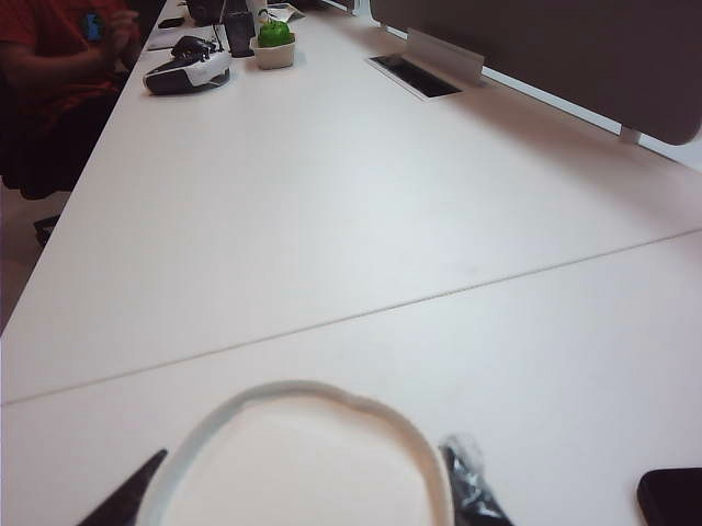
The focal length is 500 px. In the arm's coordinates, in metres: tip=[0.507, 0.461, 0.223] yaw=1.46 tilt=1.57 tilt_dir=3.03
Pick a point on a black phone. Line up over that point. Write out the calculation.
Black phone: pixel (669, 493)
Where the gripper would land: below the picture
Gap right in the picture ~ 0.154 m
Gap up in the picture ~ 0.094 m
Picture right, in the arm's axes = (cos(yaw), sin(yaw)) = (cos(1.46), sin(1.46)) = (0.111, 0.994)
Picture up, in the arm's axes = (-sin(yaw), cos(yaw)) = (-0.994, 0.111)
Move = gap right * picture right + gap up * picture up = 0.154 * (0.111, 0.994) + 0.094 * (-0.994, 0.111) = (-0.076, 0.164) m
Target = tip + move = (0.507, 0.461) + (-0.076, 0.164) = (0.431, 0.625) m
Length of the move = sqrt((-0.076)**2 + 0.164**2) = 0.181 m
Lined up before the move (within 0.02 m)? 0.181 >= 0.02, so no
